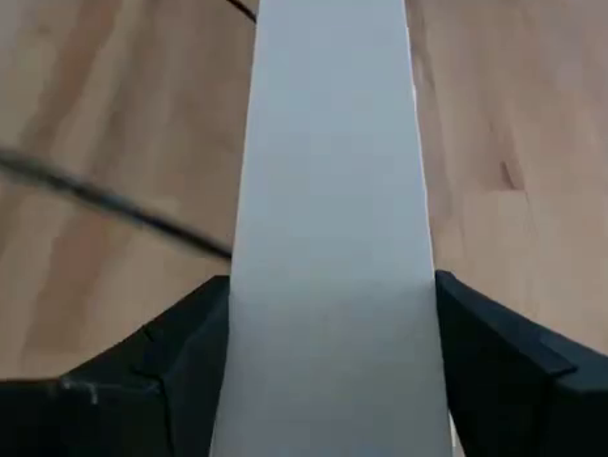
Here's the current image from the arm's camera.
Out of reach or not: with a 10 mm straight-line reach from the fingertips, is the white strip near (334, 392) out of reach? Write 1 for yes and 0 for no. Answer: 1
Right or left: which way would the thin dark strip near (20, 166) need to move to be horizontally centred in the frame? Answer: Right
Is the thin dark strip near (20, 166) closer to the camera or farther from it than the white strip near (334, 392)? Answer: Farther
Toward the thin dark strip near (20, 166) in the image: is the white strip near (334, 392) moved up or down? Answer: Up
